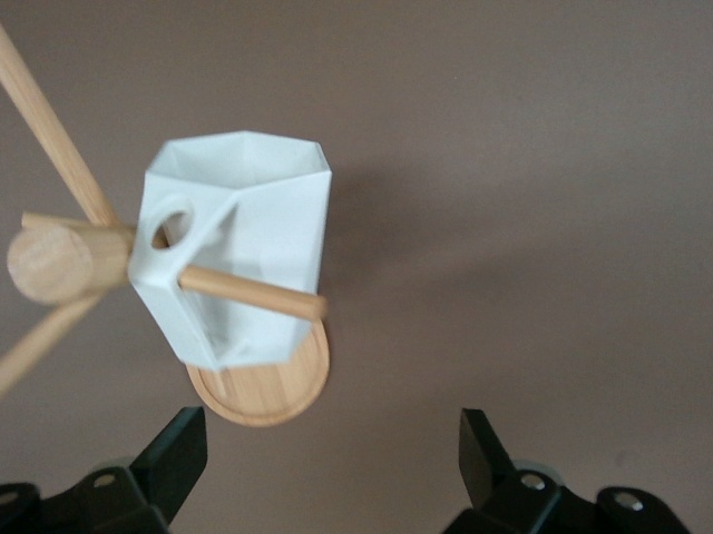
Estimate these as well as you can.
> Determine how far the end effector tips are from the cup @ (240, 261). Answer in mm. Roughly is fine. Number only.
77
> Gripper-frame vertical error to the thin bamboo peg @ (252, 293)? Answer in mm. Roughly is fine. Number only. Positive means up.
56
> Should you shift left or right to be lined up with the round central post @ (61, 264)?
left
> The thin bamboo peg @ (252, 293) is on the left or the right of the end effector?
left
